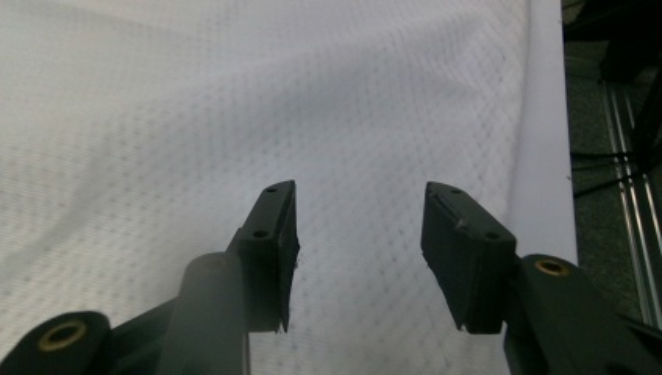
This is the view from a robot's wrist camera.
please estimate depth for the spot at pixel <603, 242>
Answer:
It's about 89.2 centimetres away.
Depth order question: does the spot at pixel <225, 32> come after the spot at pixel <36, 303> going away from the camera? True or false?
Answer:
True.
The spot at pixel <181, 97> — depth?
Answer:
Roughly 18.0 centimetres.
